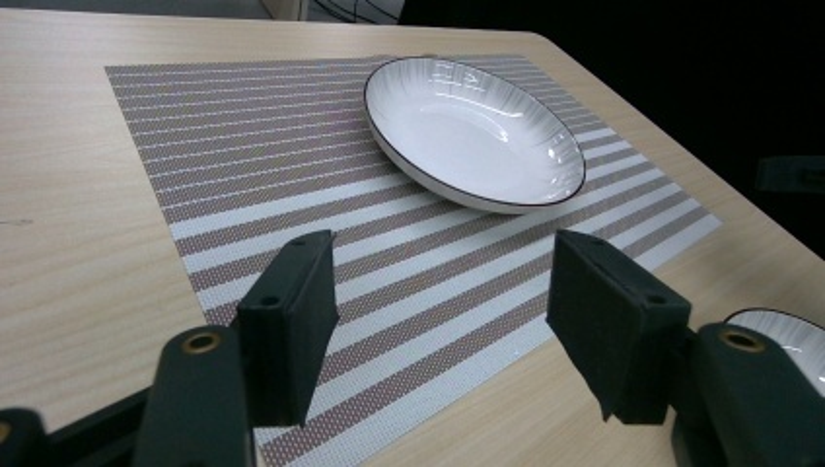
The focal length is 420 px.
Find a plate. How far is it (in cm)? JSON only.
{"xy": [466, 131], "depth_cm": 36.6}
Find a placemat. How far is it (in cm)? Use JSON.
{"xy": [271, 170], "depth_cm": 27.3}
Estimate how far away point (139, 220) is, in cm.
22.0
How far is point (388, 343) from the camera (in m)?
0.218
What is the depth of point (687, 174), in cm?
46.1
